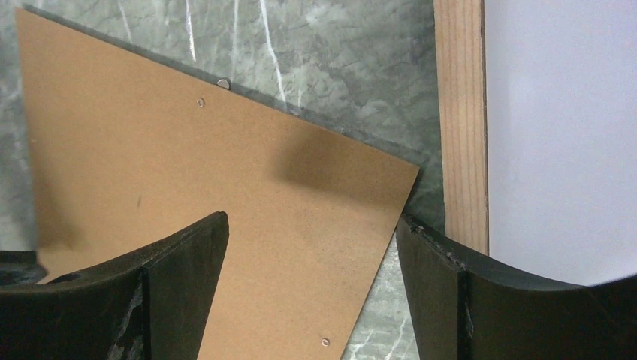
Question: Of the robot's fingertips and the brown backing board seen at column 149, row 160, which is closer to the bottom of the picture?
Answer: The robot's fingertips.

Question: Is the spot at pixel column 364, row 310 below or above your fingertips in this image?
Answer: Below.

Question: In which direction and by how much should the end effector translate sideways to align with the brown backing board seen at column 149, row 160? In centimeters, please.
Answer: 11.1 centimeters left.

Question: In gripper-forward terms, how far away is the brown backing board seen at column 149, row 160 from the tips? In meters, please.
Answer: Roughly 0.066 meters.

